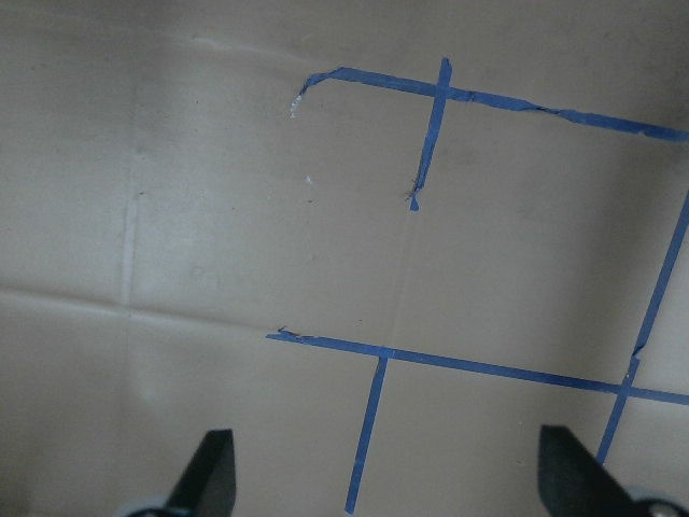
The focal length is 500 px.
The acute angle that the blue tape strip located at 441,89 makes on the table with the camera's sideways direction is 79 deg.
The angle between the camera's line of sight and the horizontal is 75 deg.
